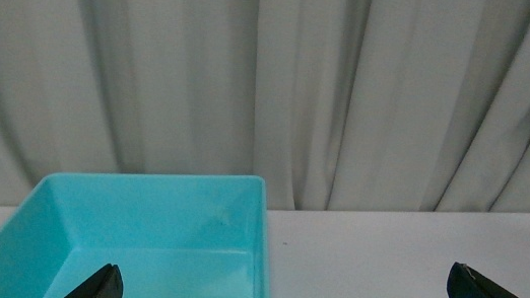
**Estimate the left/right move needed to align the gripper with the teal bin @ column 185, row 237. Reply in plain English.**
The side offset from the fingertips to the teal bin @ column 185, row 237 works out to 3.0 inches left.

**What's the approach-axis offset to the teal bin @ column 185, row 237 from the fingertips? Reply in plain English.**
Measured along the approach axis, the fingertips are short of the teal bin @ column 185, row 237 by 11.8 inches.

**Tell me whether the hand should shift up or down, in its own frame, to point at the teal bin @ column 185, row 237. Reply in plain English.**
In the gripper frame, pointing straight at the teal bin @ column 185, row 237 requires the gripper to move down.

